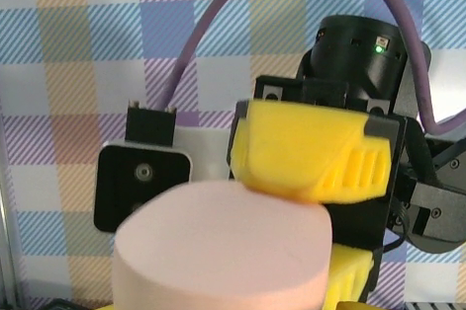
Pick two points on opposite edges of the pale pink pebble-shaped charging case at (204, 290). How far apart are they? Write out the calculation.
True size ≈ 3.5 cm
Edge pixels: (112, 283), (324, 299)
Apparent size = √((324 − 112)² + (299 − 283)²) = 213 px
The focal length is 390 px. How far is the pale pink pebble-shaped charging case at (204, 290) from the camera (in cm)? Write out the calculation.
Distance from the camera = focal length × true size / apparent size = 390 × 3.5 / 213 = 6.4 cm
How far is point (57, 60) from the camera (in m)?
0.655
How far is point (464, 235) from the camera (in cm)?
23.6
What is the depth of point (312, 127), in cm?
10.2
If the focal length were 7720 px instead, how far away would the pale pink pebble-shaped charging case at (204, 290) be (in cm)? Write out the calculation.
Distance from the camera = focal length × true size / apparent size = 7720 × 3.5 / 213 = 126.9 cm
